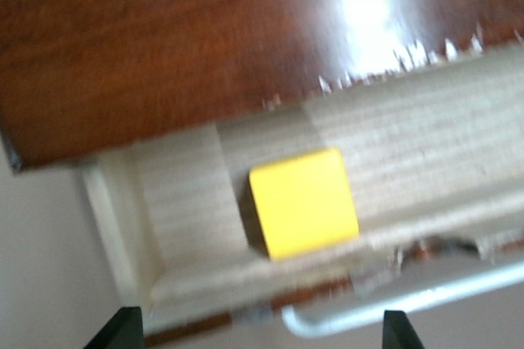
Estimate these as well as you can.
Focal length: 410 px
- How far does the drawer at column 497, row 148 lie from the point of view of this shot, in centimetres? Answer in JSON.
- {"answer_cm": 27}
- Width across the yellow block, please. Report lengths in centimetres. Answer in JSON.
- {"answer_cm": 5}
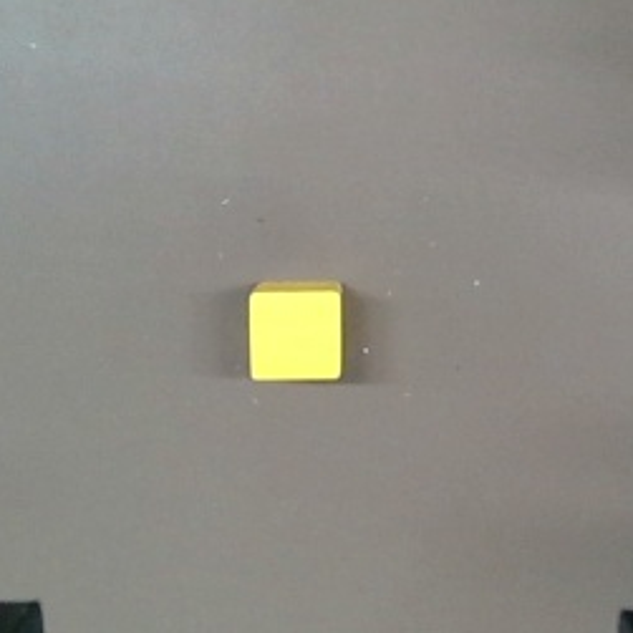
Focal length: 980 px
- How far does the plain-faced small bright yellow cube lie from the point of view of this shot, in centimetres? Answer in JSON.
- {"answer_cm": 54}
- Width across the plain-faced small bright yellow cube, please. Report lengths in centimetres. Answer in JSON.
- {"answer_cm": 5}
